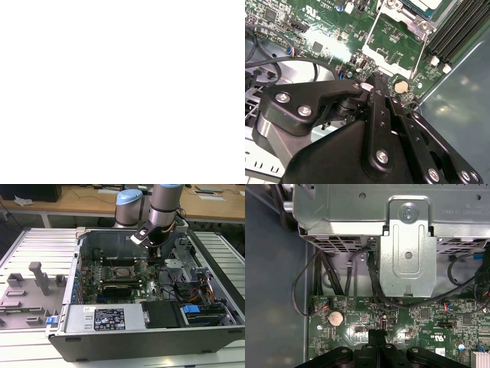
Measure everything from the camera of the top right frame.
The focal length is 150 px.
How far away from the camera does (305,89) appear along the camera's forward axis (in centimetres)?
8.2

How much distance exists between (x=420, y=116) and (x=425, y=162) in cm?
5.5

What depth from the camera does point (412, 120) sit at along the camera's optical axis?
104mm

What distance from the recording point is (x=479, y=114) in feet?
0.683

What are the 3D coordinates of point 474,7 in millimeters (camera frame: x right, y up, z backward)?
(117, 92, -164)

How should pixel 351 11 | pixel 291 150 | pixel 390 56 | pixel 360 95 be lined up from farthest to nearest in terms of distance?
pixel 390 56 > pixel 351 11 > pixel 360 95 > pixel 291 150

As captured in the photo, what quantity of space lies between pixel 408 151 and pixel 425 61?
0.149 metres

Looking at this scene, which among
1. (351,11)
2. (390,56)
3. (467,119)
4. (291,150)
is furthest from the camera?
(467,119)

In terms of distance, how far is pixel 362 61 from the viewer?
18.4 centimetres

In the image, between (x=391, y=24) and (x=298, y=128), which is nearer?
(x=298, y=128)

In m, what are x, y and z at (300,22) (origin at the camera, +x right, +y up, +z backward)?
(-0.076, 0.079, -0.172)

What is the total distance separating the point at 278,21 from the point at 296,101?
147 millimetres

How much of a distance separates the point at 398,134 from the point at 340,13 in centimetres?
14.3

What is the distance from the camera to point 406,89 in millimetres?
215

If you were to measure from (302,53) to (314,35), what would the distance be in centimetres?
2.9

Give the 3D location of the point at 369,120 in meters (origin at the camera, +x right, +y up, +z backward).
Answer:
(0.001, -0.016, -0.085)

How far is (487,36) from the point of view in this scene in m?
0.174

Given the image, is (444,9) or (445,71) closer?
(444,9)

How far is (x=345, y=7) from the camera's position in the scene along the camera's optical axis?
15.0cm

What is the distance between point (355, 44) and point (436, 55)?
9.8 centimetres

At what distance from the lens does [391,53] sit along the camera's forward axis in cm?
19.3

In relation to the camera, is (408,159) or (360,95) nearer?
(408,159)

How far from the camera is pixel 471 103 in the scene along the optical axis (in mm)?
197
